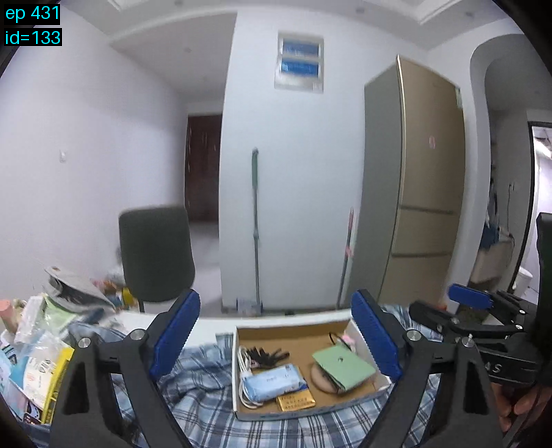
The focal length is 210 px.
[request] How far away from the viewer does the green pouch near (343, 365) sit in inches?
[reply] 11.0
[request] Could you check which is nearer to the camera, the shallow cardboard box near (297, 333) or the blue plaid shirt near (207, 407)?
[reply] blue plaid shirt
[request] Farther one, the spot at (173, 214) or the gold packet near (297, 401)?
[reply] spot at (173, 214)
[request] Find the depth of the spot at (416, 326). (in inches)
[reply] 15.3
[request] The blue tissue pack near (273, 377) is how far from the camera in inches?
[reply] 10.1
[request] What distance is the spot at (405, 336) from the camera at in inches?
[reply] 2.5
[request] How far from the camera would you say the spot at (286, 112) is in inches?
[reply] 47.2
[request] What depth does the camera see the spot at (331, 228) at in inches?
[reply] 56.0
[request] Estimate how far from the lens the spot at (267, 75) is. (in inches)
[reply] 43.8
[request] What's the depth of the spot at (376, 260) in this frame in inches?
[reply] 44.6
